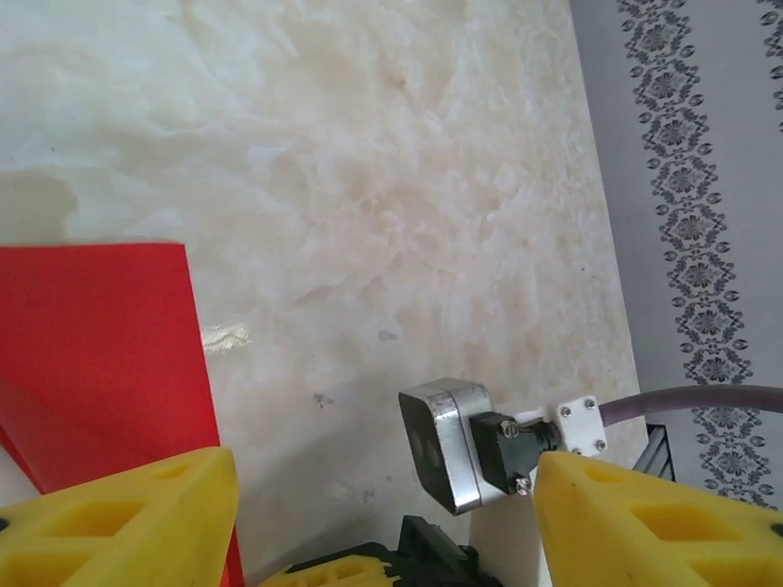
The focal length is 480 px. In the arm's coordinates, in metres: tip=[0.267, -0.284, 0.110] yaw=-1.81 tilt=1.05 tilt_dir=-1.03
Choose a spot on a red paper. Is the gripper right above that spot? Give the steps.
Red paper: at (104, 390)
Going straight down, the gripper lands at: (151, 440)
Offset right in the image: about -0.015 m
Offset up in the image: about 0.016 m
Image right, in the arm's axes = (cos(yaw), sin(yaw)) = (cos(-1.81), sin(-1.81)) = (-0.237, -0.972)
Image up, in the arm's axes = (-sin(yaw), cos(yaw)) = (0.972, -0.237)
Move = offset right * image right + offset up * image up = -0.015 * (-0.237, -0.972) + 0.016 * (0.972, -0.237) = (0.019, 0.011) m
Goal = tip + move = (0.267, -0.284) + (0.019, 0.011) = (0.286, -0.273) m
Distance to move = sqrt(0.019^2 + 0.011^2) = 0.022 m
Lined up (within 0.02 m)? 0.022 >= 0.02, so no
